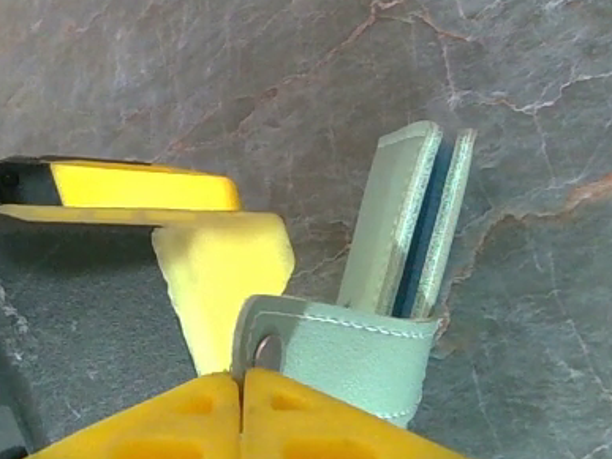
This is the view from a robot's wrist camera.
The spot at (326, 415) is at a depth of 7.9 cm.
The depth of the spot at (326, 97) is 24.0 cm.
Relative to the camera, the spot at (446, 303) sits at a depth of 19.6 cm.
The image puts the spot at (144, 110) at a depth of 32.7 cm.
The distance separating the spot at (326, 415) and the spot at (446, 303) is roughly 12.4 cm.
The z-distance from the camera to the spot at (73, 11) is 40.9 cm.
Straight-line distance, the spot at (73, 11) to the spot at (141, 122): 14.5 cm.
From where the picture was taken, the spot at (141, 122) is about 32.7 cm away.
